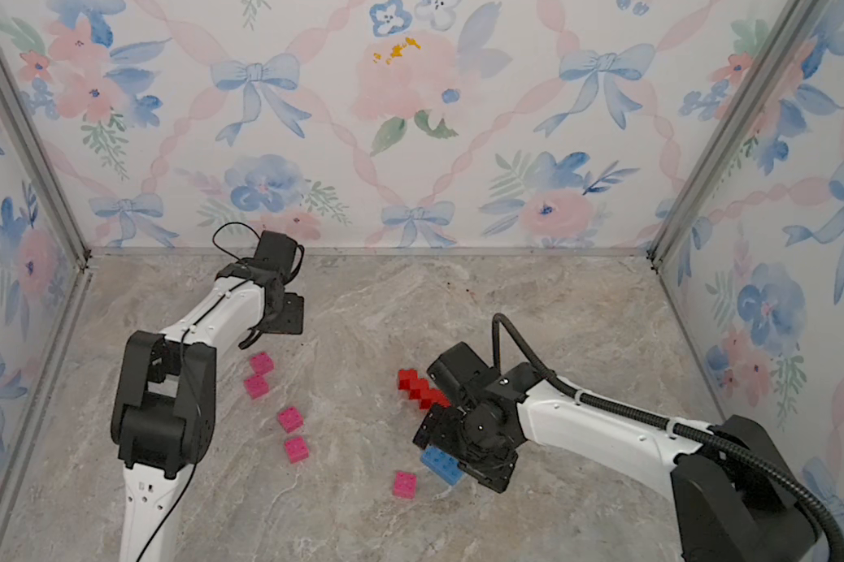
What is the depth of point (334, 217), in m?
1.21
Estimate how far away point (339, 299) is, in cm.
116.3
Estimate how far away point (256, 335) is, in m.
0.67
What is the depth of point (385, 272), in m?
1.21
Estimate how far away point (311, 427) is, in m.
0.99
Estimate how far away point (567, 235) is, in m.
1.25
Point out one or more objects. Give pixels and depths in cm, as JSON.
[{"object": "aluminium corner post", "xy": [68, 223], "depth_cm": 118.3}]
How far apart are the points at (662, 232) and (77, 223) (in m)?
1.17
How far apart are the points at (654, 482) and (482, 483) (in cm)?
31.7
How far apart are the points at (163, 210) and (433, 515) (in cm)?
75.6
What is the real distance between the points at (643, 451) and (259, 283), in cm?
47.4
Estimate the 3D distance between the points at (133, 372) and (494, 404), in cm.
38.5
